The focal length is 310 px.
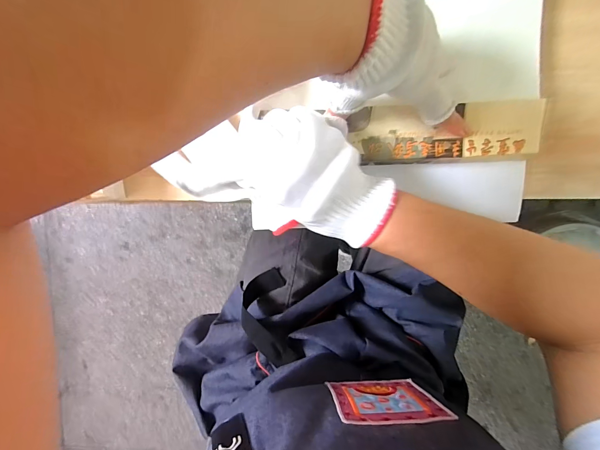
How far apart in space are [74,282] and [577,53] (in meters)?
1.501

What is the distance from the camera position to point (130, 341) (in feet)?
3.886

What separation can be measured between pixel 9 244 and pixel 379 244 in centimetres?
23.2

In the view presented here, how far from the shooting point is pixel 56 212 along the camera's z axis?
3.710 feet

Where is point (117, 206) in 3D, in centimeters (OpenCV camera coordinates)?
(-68.5, -6.5, 114.1)

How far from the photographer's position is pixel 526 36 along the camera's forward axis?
28.8 centimetres

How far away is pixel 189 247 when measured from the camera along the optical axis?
1.153 m

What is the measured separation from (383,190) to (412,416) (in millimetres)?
170

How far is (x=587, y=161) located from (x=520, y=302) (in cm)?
18.1

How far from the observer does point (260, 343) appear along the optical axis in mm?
403

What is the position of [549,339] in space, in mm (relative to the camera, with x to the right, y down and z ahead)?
(186, 86, 235)

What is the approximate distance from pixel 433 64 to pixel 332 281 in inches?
12.27

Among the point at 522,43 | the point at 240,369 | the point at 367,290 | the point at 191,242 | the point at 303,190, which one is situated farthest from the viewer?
the point at 191,242

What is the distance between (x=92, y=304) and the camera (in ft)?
3.851

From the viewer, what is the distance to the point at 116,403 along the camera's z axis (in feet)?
3.960

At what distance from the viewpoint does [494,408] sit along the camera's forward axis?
116.2 centimetres

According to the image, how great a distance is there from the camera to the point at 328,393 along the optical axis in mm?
253

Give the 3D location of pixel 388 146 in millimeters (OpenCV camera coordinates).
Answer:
(80, -70, 290)

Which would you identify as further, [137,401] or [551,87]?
[137,401]

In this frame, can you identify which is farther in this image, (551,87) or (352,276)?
(352,276)

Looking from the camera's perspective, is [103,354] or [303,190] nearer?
[303,190]

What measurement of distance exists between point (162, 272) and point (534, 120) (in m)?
1.174

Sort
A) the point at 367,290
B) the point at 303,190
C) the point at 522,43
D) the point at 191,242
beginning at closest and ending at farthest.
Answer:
the point at 303,190 < the point at 522,43 < the point at 367,290 < the point at 191,242
